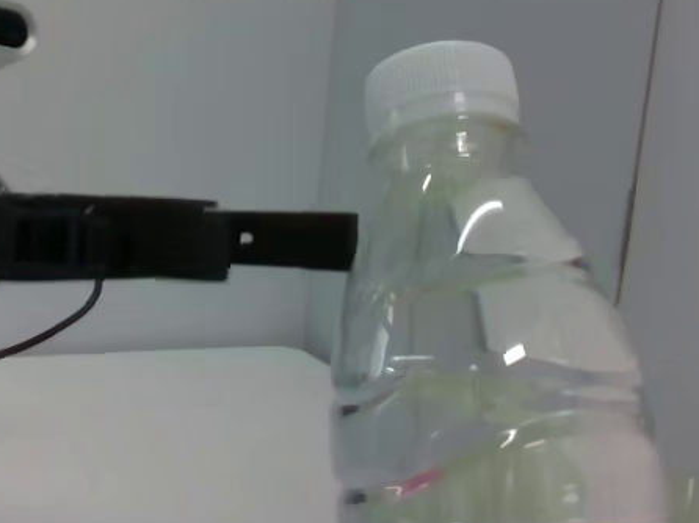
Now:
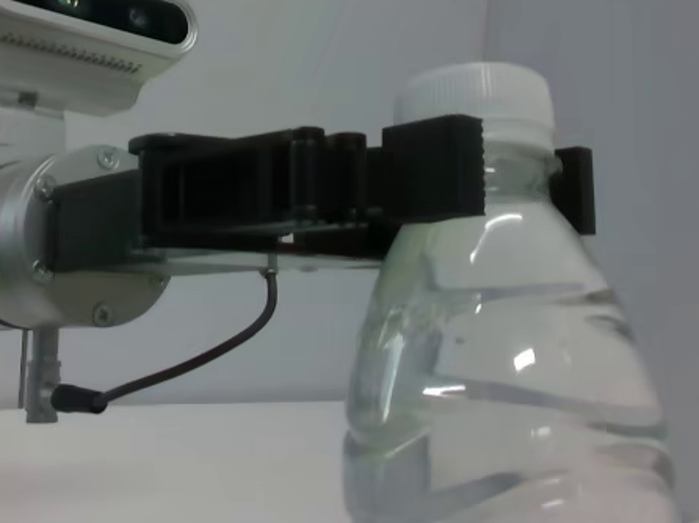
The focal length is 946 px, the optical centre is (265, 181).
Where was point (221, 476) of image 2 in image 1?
[79, 419]
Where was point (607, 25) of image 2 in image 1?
[438, 6]
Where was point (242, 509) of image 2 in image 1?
[96, 448]
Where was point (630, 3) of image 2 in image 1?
out of view
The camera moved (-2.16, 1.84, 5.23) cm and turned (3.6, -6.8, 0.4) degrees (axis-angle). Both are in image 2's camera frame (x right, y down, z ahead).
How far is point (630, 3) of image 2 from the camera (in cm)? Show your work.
In image 1: out of view, so can't triangulate
Depth by eye ≈ 68.0 cm
